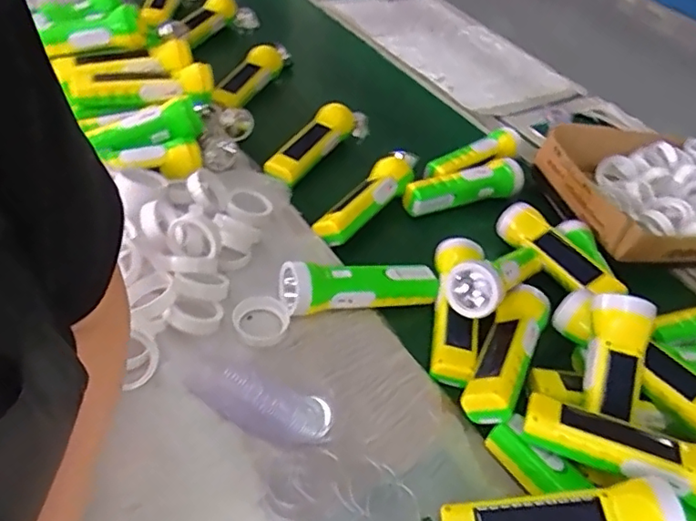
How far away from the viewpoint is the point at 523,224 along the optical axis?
0.656 m

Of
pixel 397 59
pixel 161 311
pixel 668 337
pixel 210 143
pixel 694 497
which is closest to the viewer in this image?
pixel 694 497

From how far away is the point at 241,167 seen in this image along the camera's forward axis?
668mm

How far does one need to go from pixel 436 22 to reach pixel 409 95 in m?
0.171

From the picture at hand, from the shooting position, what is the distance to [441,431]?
0.496 metres

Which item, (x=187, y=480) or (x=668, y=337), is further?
(x=668, y=337)

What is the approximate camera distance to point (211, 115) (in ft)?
2.202

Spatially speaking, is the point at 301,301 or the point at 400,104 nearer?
the point at 301,301

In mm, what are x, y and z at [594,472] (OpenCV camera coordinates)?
(193, 166, 446)

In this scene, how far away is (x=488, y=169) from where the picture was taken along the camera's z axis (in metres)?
0.693

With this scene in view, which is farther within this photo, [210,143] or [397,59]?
[397,59]

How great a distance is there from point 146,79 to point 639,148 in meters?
0.615

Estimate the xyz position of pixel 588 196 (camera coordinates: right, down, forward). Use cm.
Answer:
(27.3, -7.3, 64.6)

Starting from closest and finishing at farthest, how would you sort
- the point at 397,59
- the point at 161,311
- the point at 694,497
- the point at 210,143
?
the point at 694,497, the point at 161,311, the point at 210,143, the point at 397,59

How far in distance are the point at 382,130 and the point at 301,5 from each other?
364 millimetres

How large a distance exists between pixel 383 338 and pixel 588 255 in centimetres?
24.4

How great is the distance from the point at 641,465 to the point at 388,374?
0.213 m

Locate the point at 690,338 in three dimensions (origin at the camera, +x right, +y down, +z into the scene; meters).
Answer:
(0.345, 0.078, 0.571)

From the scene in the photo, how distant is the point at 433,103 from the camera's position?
0.861m

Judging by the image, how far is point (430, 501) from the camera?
1.479 ft

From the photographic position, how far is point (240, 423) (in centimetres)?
47.1

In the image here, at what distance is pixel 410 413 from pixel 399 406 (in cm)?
1.1

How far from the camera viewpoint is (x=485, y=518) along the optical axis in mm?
420
